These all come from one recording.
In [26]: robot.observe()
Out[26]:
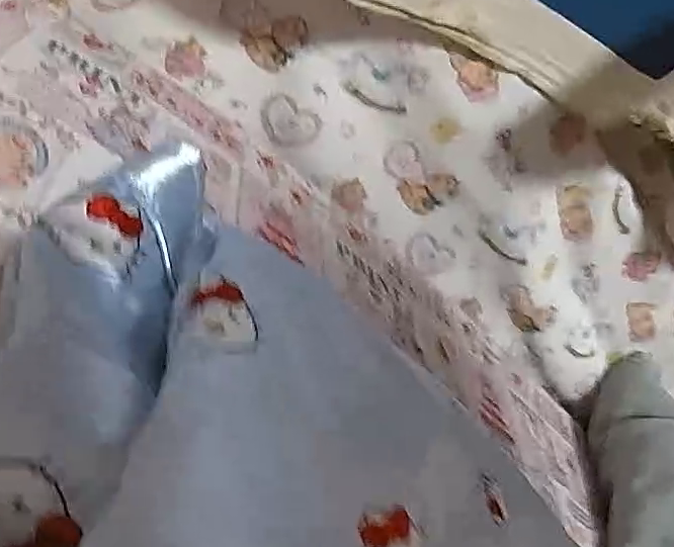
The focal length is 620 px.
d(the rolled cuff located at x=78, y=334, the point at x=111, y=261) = 1 inch.
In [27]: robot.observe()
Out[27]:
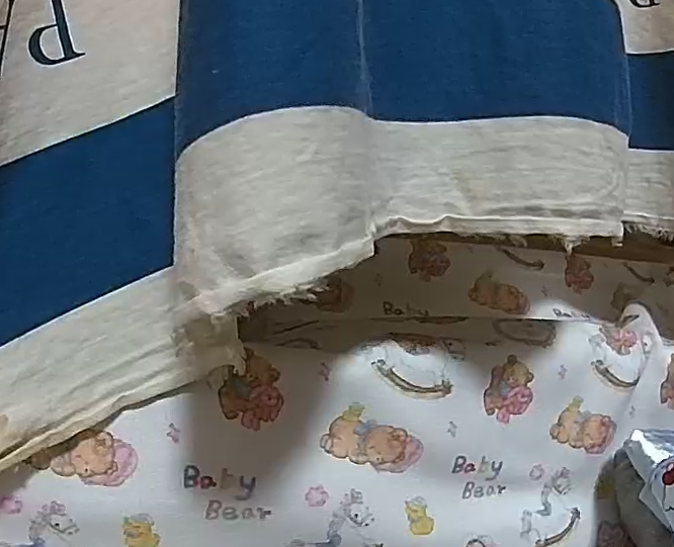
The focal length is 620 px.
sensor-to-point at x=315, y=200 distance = 6 inches.
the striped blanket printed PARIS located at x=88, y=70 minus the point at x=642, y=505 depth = -3 inches.
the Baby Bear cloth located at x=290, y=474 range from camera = 10 inches.
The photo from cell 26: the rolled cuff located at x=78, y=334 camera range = 4 inches.
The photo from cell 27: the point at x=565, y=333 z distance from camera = 12 inches.
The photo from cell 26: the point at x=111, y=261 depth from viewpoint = 5 inches.
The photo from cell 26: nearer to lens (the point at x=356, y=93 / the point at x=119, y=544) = The point at x=119, y=544.
